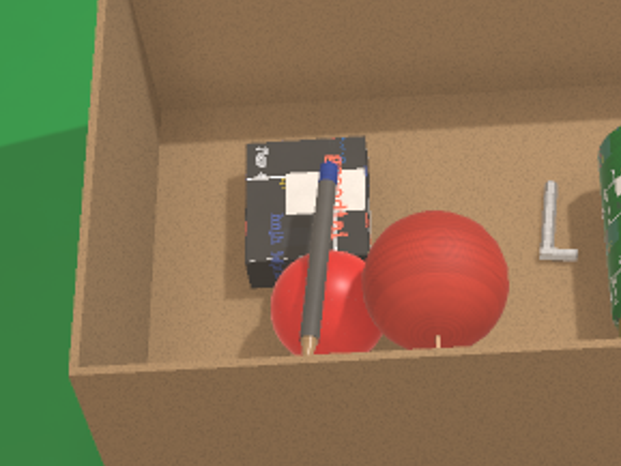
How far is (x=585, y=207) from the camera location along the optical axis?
1224 mm

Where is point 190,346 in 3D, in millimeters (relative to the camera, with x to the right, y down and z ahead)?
(-70, 67, 1196)

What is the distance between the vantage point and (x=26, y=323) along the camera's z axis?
122.1cm

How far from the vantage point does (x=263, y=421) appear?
1032 millimetres

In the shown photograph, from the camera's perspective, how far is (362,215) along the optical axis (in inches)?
47.30

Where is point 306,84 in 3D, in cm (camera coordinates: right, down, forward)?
(-0.3, -9.2, 127.8)

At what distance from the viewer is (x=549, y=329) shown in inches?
46.33

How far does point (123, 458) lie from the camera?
1.06 metres

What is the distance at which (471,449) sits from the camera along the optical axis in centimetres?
105.6

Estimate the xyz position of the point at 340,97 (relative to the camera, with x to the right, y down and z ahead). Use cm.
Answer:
(1.9, -8.5, 128.8)

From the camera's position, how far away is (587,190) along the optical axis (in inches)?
48.45

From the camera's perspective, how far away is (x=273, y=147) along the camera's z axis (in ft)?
4.06
